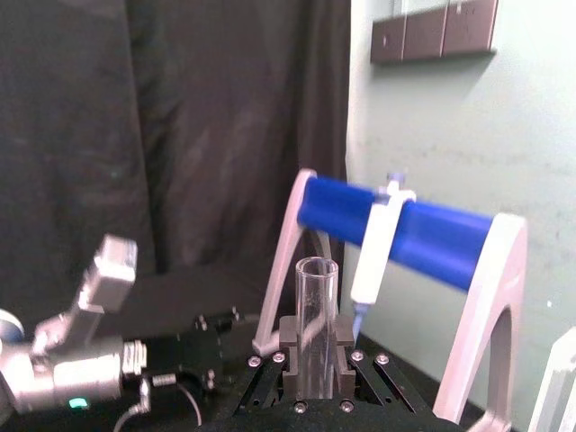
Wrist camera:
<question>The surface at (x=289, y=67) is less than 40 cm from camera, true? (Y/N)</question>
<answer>N.</answer>
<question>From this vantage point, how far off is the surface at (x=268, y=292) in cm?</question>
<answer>53.3 cm.</answer>
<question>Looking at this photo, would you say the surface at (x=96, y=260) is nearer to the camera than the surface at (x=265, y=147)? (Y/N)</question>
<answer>Y.</answer>
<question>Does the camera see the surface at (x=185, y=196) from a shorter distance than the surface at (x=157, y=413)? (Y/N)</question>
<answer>N.</answer>
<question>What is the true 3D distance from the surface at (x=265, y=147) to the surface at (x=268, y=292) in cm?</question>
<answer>40.6 cm.</answer>
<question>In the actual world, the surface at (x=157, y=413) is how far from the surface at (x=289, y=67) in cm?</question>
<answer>70.5 cm.</answer>
